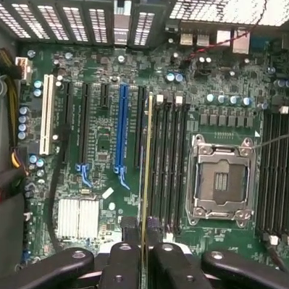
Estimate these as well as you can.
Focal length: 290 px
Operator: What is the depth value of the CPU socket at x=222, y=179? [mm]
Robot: about 330 millimeters
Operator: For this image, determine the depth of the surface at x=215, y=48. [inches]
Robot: about 12.1 inches
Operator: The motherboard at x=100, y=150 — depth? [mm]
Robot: about 318 millimeters
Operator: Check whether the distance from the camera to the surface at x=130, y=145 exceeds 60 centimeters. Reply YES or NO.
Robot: NO
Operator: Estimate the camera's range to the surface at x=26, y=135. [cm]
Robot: about 30.8 centimeters
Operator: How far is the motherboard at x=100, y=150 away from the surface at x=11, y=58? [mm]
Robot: about 132 millimeters
